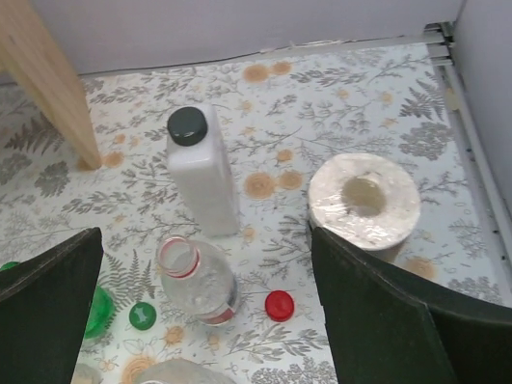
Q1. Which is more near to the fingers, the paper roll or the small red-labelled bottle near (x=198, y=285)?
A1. small red-labelled bottle

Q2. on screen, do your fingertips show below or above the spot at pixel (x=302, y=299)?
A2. above

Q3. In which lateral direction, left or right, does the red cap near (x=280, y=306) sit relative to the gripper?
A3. right

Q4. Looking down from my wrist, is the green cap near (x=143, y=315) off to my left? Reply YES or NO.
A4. YES

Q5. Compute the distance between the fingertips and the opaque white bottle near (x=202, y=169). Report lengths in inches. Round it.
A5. 8

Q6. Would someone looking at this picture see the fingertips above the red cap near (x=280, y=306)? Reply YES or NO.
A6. YES

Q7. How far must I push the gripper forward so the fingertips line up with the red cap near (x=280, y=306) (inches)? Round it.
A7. 3

